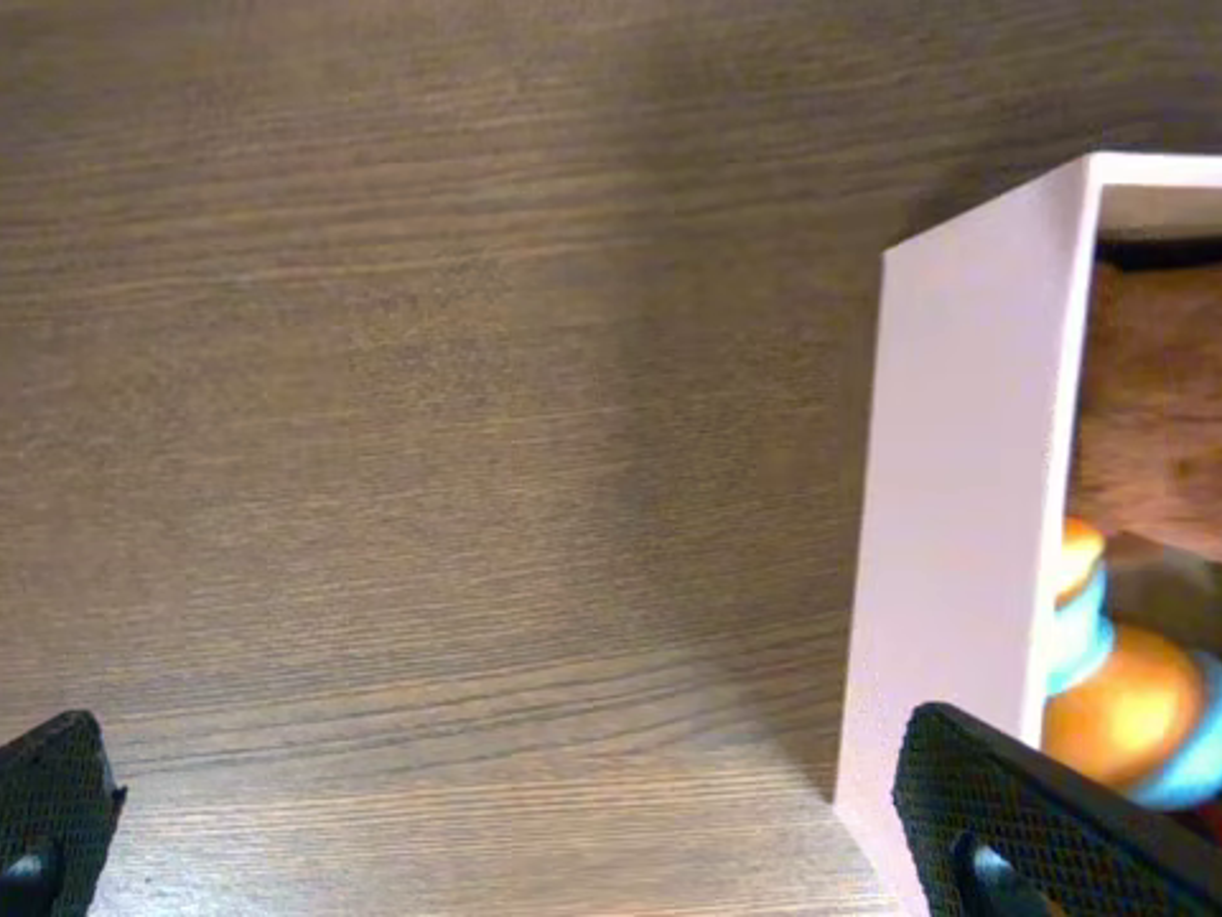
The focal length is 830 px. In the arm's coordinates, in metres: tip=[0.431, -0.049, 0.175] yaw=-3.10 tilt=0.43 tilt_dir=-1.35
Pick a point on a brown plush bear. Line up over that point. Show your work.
Brown plush bear: pixel (1200, 462)
Spot straight below the gripper: (555, 545)
Offset right in the picture ≈ 0.152 m
Offset up in the picture ≈ 0.033 m
Picture right, in the arm's axes = (cos(yaw), sin(yaw)) = (cos(-3.10), sin(-3.10)) = (-0.999, -0.042)
Picture up, in the arm's axes = (-sin(yaw), cos(yaw)) = (0.042, -0.999)
Move = offset right · picture right + offset up · picture up = 0.152 · (-0.999, -0.042) + 0.033 · (0.042, -0.999) = (-0.150, -0.039) m
Target = tip + move = (0.431, -0.049) + (-0.150, -0.039) = (0.281, -0.088) m
Distance to move = √((-0.150)² + (-0.039)²) = 0.155 m
Lined up before the move (within 0.02 m)? 0.155 ≥ 0.02, so no
